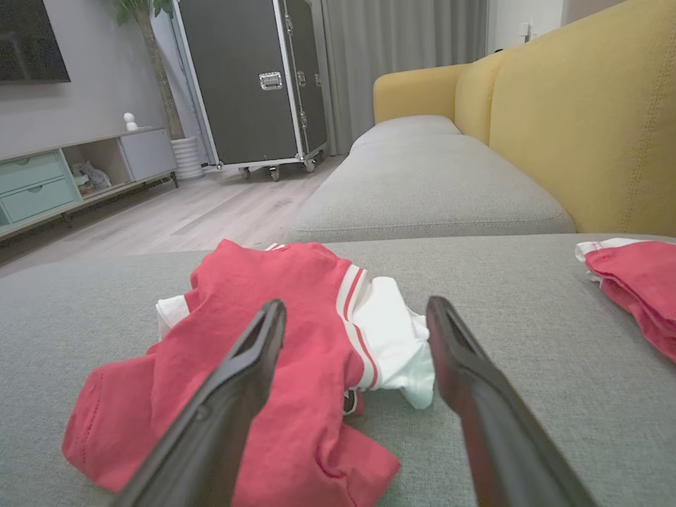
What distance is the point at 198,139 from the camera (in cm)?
362.0

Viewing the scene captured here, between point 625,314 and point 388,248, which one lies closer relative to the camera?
point 625,314

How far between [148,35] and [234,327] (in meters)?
3.658

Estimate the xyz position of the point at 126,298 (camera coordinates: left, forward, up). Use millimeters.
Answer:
(234, 387, -50)

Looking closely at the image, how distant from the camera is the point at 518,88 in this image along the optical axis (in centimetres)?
109.1

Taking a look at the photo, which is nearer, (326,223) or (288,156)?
(326,223)

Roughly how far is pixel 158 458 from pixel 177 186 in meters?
3.406

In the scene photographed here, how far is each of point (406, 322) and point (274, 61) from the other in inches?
104.99

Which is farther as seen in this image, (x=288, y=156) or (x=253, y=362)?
(x=288, y=156)

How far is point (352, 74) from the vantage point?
345.8 centimetres

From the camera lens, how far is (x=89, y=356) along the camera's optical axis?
0.970ft

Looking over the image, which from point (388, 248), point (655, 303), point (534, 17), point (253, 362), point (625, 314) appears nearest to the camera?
point (253, 362)

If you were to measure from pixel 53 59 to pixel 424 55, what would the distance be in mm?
2862

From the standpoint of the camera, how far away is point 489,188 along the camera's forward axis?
2.337ft

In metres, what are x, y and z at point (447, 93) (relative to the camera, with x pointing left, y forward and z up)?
(-0.795, 2.572, 1.159)

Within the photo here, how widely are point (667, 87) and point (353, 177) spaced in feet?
2.011

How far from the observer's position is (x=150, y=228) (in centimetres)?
206.1

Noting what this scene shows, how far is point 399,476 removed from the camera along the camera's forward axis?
0.172m

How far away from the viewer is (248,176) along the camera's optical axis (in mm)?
3083

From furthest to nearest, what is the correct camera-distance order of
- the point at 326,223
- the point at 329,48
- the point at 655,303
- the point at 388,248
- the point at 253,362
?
the point at 329,48 > the point at 326,223 > the point at 388,248 > the point at 655,303 > the point at 253,362

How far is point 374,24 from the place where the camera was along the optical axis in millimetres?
3272

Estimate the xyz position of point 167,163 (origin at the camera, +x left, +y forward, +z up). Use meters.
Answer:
(1.390, 2.945, 0.737)

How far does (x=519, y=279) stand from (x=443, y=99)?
261.2cm
